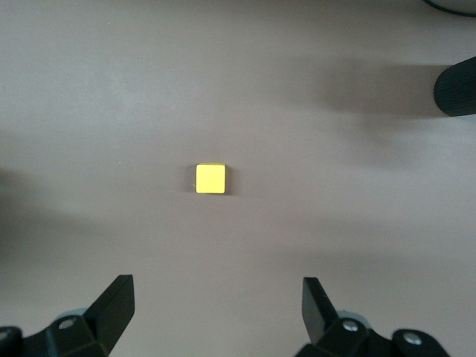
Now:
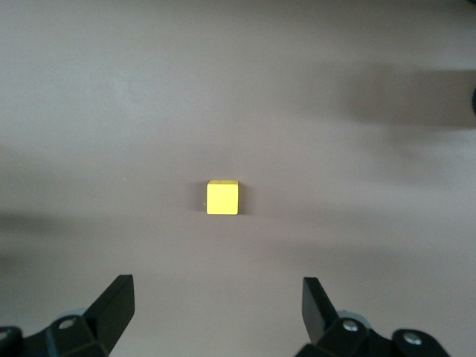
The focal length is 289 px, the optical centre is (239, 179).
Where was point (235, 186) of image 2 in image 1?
[222, 167]
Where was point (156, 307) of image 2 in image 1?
[149, 283]
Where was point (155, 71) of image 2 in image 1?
[149, 63]
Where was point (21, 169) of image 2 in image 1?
[22, 153]
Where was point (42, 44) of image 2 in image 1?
[43, 36]
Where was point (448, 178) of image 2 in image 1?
[415, 162]
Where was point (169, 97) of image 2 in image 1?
[162, 87]
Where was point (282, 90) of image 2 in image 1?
[265, 81]
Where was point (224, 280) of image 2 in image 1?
[212, 256]
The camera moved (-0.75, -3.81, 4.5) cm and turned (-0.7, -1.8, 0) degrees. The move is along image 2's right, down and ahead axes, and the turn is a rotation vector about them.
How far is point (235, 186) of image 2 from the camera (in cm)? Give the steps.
Same point in image 1: (222, 167)
Lens distortion: small
With the camera's turn undone = (222, 167) rotated by (0.7, 1.8, 0) degrees = (231, 163)
Disparity in y = 163 - 186 = -23 px
Pixels from centre = 163 - 179 = -16 px
Depth = (focal length * move down - pixels from centre * move ahead) / disparity = (289 * (-3.81) - (-16) * 4.5) / (-23) = (-1101.09 - (-72)) / (-23) = -1029.09 / (-23) = 44.7 cm
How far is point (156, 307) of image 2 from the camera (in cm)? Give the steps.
Same point in image 1: (149, 283)
Lens distortion: small
With the camera's turn undone = (149, 283) rotated by (0.7, 1.8, 0) degrees = (159, 278)
Disparity in y = 278 - 307 = -29 px
Pixels from centre = 278 - 179 = 99 px
Depth = (focal length * move down - pixels from centre * move ahead) / disparity = (289 * (-3.81) - 99 * 4.5) / (-29) = (-1101.09 - 445.5) / (-29) = -1546.59 / (-29) = 53.3 cm
